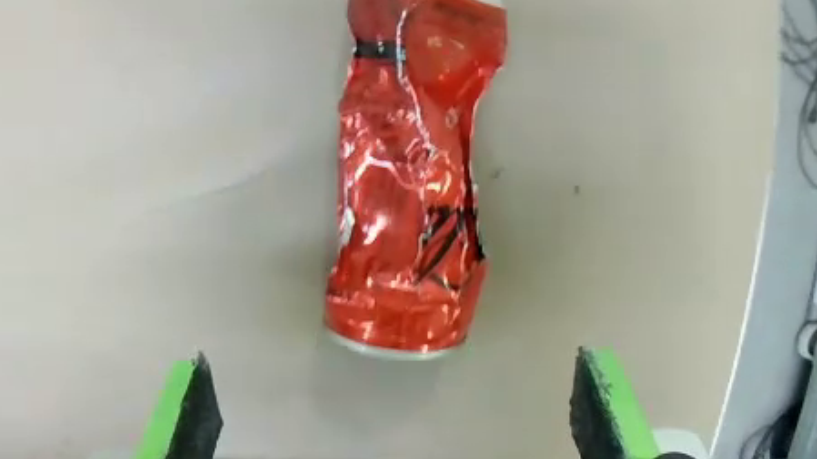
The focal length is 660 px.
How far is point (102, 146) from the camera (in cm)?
23.8
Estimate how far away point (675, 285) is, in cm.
26.0
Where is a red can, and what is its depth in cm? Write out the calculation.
Position in the image: (415, 183)
Edges: (338, 151), (473, 163)
Span in the image = sqrt((473 - 338)^2 + (163 - 151)^2) = 136 px
Physical span: about 4.4 cm
Distance from the camera = focal length * physical span / span in the image = 660 * 4.4 / 136 = 21.4 cm
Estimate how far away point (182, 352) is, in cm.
25.1
